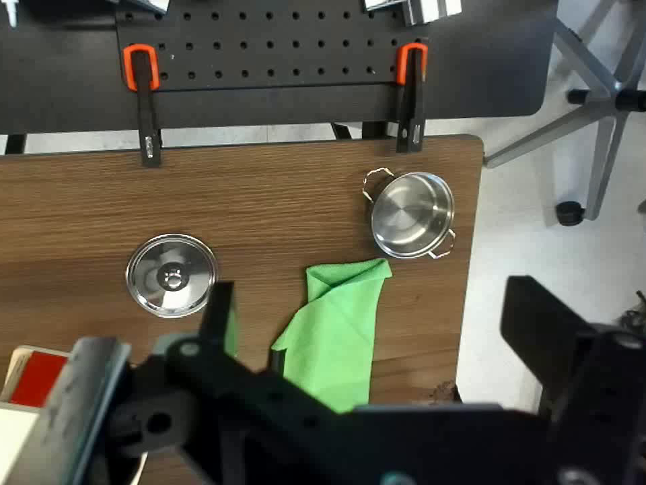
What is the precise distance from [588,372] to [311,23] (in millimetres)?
440

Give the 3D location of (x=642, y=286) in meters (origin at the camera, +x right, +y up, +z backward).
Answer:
(0.993, -0.138, -1.623)

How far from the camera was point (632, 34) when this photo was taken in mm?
1228

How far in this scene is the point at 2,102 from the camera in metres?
0.43

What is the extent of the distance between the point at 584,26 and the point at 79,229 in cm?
128.0

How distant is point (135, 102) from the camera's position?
0.46 metres

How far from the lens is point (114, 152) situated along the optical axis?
468 mm

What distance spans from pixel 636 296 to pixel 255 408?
1.84 meters

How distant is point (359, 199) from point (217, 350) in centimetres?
44.3

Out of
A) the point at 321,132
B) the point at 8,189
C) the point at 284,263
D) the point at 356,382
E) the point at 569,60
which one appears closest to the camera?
the point at 8,189

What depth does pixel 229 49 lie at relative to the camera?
0.46m

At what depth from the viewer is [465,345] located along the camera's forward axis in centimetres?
152.6

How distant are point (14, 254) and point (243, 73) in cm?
29.0

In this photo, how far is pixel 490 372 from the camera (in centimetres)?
158.6

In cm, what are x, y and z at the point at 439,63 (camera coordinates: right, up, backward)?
(11.9, 18.5, -52.2)

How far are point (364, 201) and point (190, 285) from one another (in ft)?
0.70

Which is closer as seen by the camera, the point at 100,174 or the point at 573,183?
the point at 100,174

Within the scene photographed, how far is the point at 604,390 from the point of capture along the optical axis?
0.317 ft

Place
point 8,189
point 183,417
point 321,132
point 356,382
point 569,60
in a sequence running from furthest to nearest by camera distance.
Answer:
point 569,60, point 321,132, point 356,382, point 8,189, point 183,417

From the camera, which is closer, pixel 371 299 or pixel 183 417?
pixel 183 417

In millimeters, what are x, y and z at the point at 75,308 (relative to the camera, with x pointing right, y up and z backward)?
(-262, -70, -506)

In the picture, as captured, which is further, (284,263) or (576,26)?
(576,26)

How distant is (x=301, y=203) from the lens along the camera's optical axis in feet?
1.75
